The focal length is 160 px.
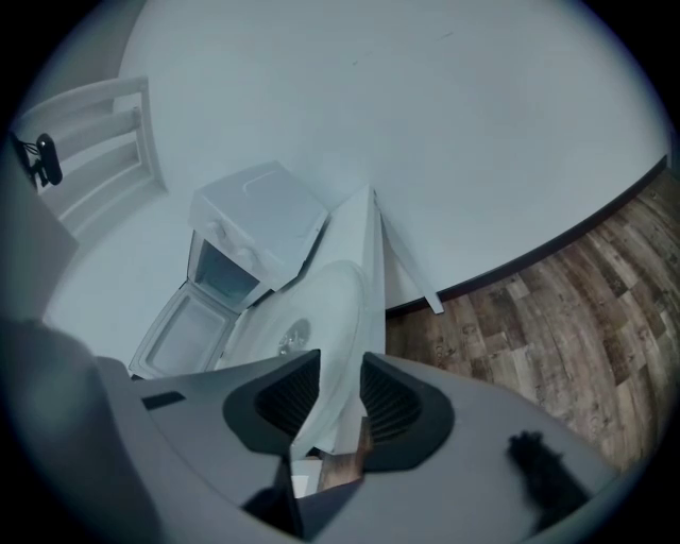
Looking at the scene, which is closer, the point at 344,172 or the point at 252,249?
the point at 252,249

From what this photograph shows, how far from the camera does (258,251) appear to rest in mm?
268

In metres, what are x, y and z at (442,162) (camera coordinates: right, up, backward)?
(0.321, 0.346, -0.401)

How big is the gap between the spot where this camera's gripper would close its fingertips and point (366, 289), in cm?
8.3

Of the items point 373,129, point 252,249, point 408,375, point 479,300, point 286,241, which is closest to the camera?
point 408,375

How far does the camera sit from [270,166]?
38.0 cm

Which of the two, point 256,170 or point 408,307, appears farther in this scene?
point 408,307

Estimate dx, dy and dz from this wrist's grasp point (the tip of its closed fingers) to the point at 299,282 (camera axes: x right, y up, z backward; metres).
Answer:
(-0.082, 0.029, -0.224)

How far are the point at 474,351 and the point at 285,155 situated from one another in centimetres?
113.1

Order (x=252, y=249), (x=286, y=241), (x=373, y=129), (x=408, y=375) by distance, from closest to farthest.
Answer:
(x=408, y=375)
(x=252, y=249)
(x=286, y=241)
(x=373, y=129)

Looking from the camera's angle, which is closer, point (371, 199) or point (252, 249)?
point (252, 249)

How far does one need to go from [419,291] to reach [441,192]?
520 mm

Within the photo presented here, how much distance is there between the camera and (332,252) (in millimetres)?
305

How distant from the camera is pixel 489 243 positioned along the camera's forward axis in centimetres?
54.4

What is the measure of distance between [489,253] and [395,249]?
0.449m

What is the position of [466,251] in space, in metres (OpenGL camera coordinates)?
(0.550, 0.086, -0.596)

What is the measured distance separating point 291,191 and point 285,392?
1.494ft

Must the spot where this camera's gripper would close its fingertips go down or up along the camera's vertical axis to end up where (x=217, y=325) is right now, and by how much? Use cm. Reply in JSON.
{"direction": "down", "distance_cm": 14.2}

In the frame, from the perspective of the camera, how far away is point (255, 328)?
359 mm

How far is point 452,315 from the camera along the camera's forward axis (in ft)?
2.494

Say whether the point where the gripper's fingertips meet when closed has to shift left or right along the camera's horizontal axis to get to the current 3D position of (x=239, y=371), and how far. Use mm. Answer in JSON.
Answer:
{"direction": "left", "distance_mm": 43}

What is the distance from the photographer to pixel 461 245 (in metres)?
0.585

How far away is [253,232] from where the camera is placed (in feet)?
0.847

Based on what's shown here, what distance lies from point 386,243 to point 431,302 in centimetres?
44.4

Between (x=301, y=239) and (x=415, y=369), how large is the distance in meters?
0.330

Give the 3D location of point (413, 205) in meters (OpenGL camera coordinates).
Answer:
(0.259, 0.234, -0.522)

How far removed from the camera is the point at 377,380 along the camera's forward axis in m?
0.081
